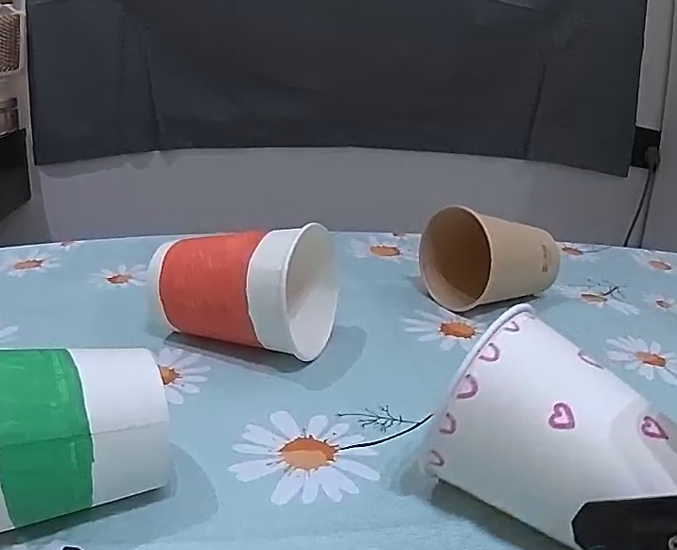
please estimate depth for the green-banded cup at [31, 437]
Approximately 15.6 cm.
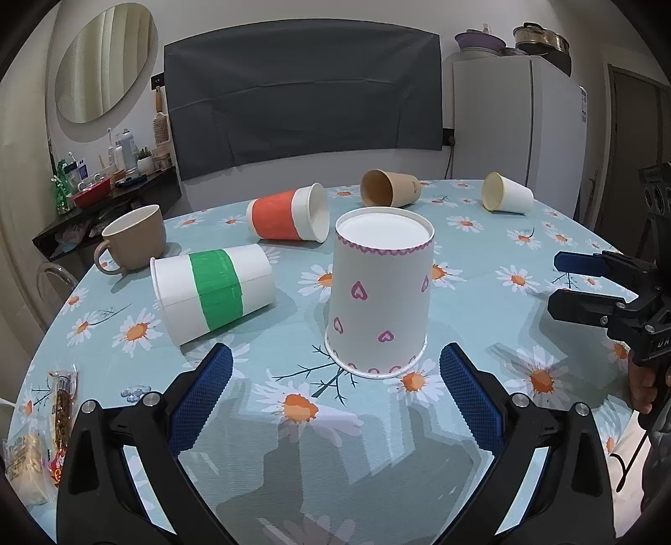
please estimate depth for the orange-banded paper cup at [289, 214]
Approximately 27.8 cm.
